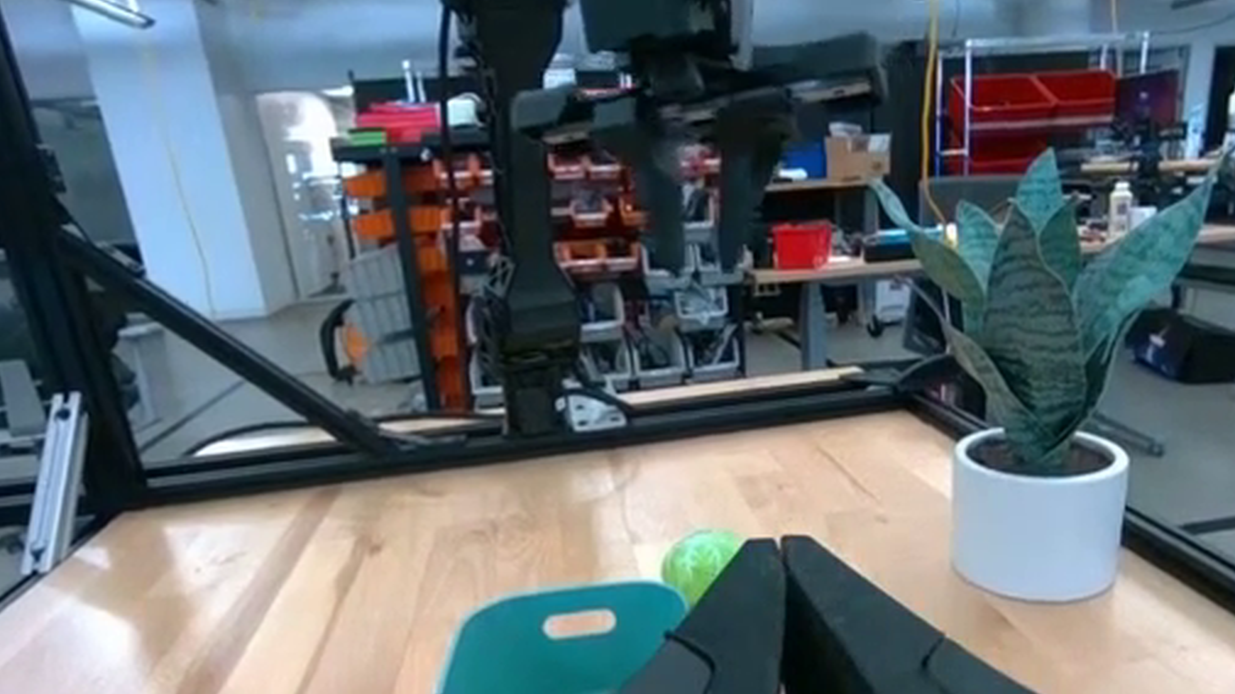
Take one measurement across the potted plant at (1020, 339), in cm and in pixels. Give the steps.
Actual size ~ 25.3 cm
Opposite edges: (983, 587), (1048, 152)
Size in pixels = sqrt((1048 - 983)**2 + (587 - 152)**2) = 440 px
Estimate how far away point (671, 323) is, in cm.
230.2
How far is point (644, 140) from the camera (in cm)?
38.8
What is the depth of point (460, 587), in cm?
50.9
